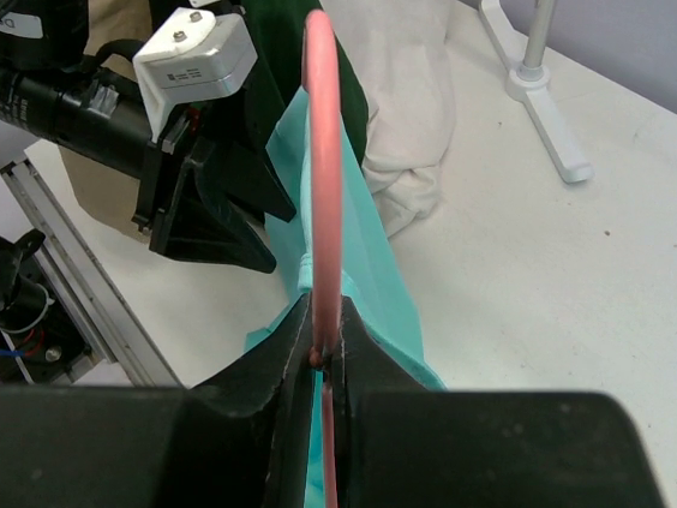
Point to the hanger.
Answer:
[322, 137]

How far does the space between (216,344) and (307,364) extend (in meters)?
0.46

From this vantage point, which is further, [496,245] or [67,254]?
[67,254]

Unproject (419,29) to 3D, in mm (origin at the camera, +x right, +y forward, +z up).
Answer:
(108, 619, 299)

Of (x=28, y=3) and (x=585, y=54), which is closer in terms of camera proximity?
(x=28, y=3)

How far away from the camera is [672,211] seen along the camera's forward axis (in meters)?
0.55

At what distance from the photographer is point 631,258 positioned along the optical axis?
1.739ft

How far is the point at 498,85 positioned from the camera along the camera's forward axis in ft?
2.24

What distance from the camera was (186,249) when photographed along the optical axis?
0.33 meters

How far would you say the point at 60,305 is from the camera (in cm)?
59.5

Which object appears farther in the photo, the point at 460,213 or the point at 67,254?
the point at 67,254

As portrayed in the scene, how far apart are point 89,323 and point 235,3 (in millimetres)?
435

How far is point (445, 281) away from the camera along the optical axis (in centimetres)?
54.8

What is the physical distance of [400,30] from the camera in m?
0.59

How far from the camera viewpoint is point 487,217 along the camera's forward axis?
58.1 centimetres

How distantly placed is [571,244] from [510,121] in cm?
20.3

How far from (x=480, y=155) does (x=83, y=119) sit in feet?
1.62

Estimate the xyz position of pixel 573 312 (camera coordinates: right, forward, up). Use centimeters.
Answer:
(25.8, 51.0, -6.5)
